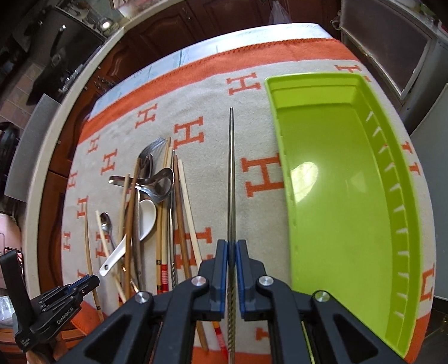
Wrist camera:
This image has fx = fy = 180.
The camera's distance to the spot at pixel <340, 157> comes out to 6.4 inches.
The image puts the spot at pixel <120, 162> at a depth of 10.9 inches.
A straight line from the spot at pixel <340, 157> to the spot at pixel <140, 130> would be 11.8 inches long.
